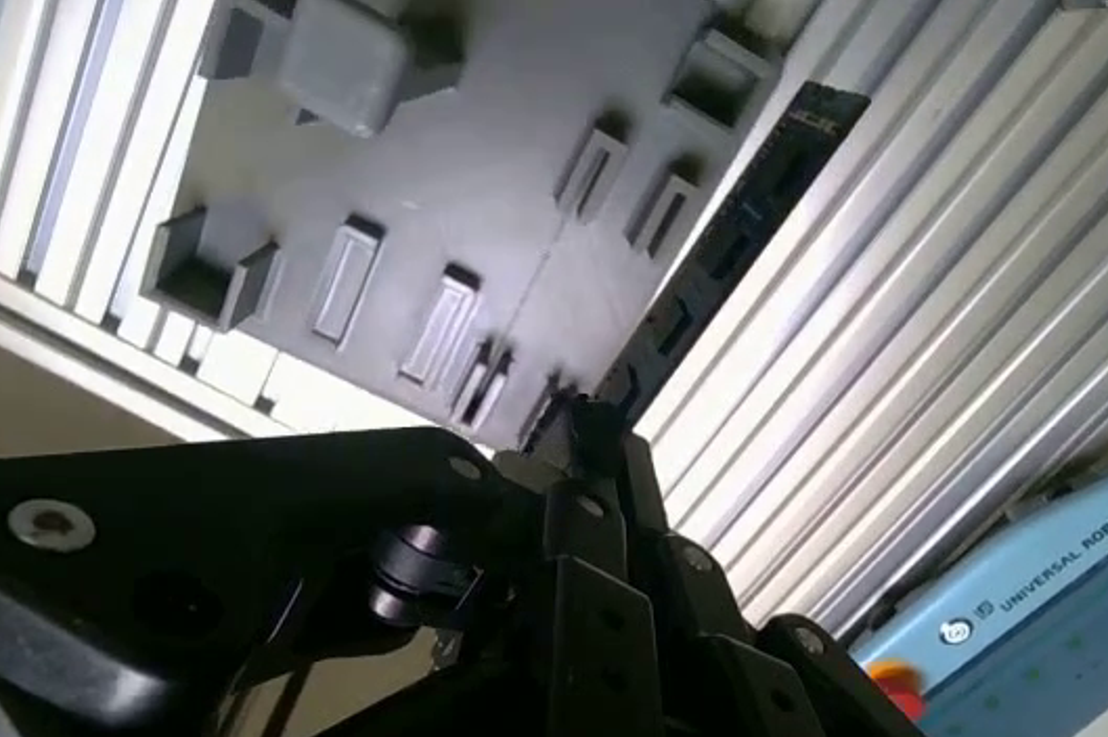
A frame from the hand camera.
### Which is the more distant of the blue teach pendant and the plate? Reply in plain English.
Looking at the blue teach pendant and the plate, the one further back is the blue teach pendant.

### Can u tell how long the ram is
[cm] Reply in plain English.
Based on the photo, the length of the ram is estimated at 6.6 centimeters.

### Give me the direct distance from the ram at (740, 222) to the plate at (466, 137). [cm] Reply in plain English.
Between the ram and the plate, the distance is 23.5 centimeters.

### How far is the ram from where the picture was taken? [cm] Reply in plain English.
The camera is separated from the ram by 14.6 centimeters.

